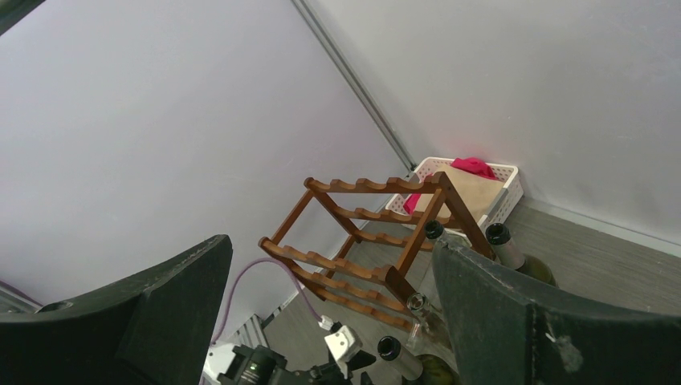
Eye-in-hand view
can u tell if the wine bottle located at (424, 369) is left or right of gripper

Right.

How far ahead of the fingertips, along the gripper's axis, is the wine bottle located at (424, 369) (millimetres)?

34 millimetres.

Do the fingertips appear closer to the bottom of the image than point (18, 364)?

No.

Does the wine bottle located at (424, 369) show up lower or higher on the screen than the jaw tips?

Lower.

